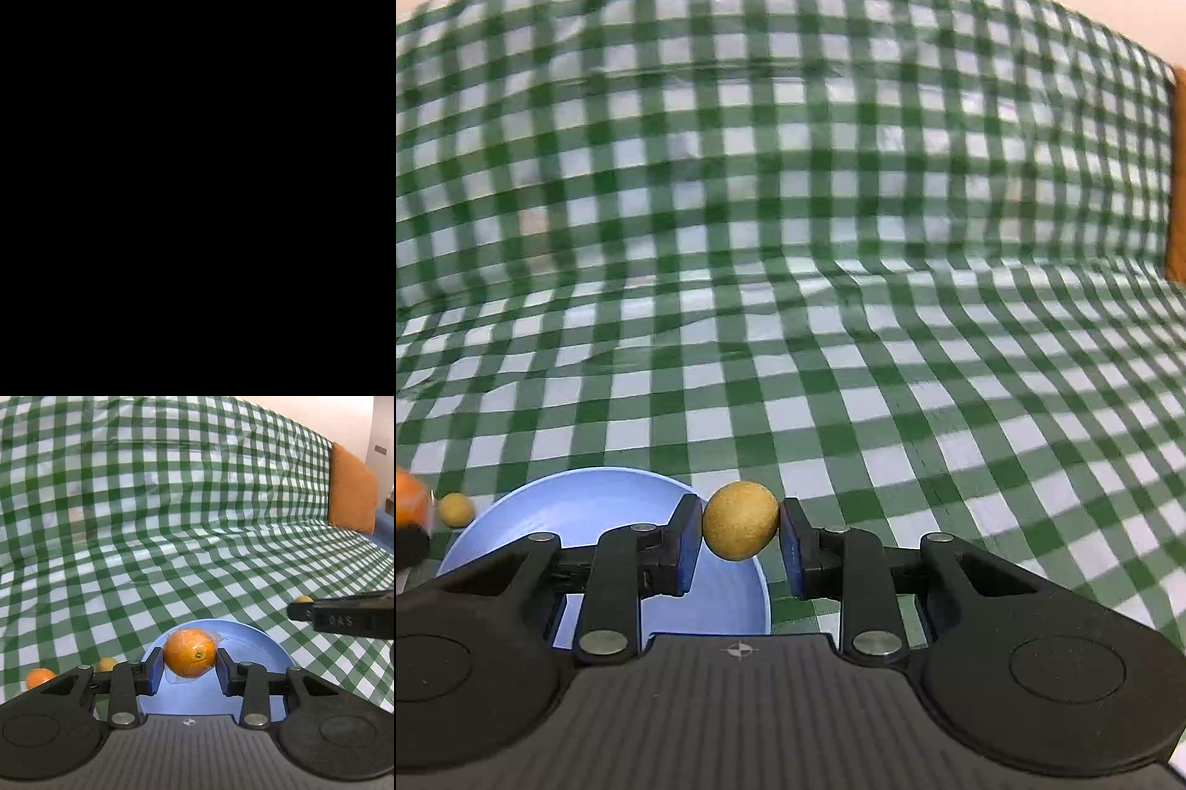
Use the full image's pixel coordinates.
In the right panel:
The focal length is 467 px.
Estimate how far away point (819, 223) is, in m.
0.54
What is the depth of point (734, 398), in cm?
37.6
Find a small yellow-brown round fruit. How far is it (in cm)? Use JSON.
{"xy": [741, 520], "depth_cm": 13.4}
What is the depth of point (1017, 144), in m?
0.48
